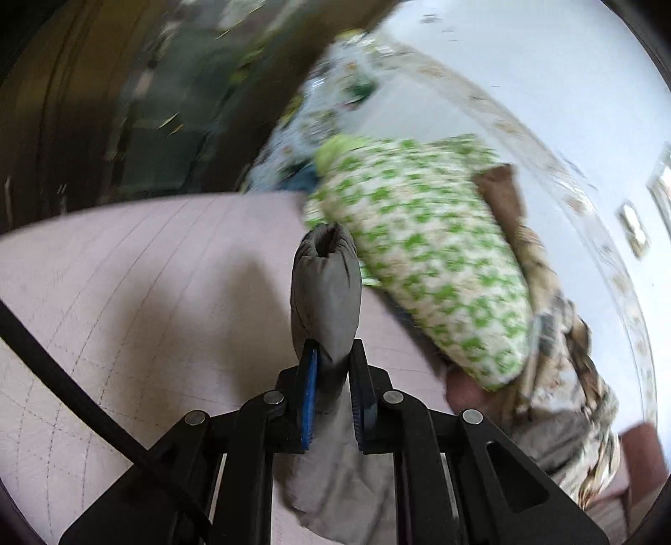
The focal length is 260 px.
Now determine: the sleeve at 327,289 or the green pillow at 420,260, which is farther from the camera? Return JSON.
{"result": "green pillow"}
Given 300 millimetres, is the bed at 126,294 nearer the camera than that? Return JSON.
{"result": true}
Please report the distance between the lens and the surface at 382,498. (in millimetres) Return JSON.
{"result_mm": 153}
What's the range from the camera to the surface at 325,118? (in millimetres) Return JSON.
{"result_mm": 601}
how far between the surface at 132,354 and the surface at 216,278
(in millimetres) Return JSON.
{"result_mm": 143}
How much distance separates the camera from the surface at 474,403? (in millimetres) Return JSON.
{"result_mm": 438}
